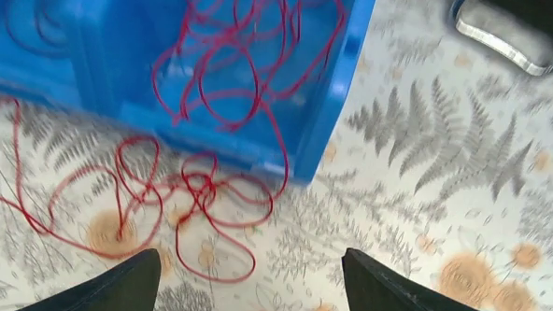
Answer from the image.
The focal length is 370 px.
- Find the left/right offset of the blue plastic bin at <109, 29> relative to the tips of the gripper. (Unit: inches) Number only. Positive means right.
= -3.2
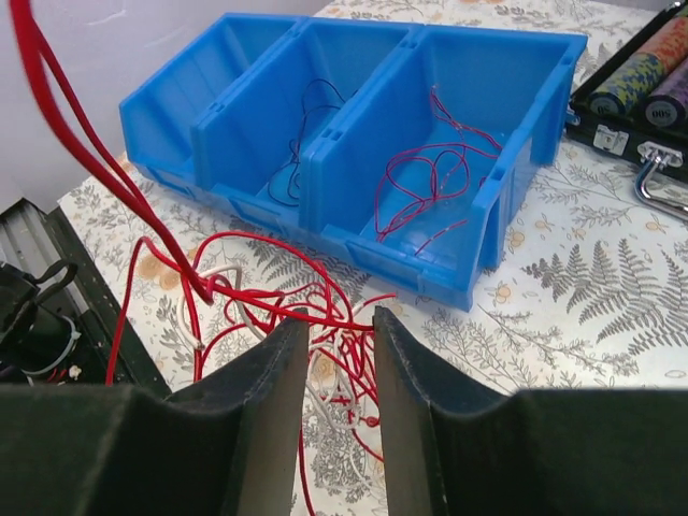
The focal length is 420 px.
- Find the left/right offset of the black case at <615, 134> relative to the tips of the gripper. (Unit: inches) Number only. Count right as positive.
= 9.8
